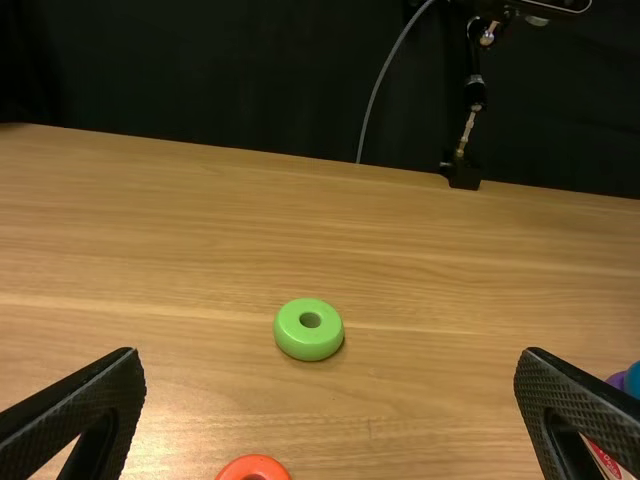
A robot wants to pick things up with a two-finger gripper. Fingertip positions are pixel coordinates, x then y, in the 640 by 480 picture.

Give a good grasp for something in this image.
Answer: [[259, 327], [355, 345]]

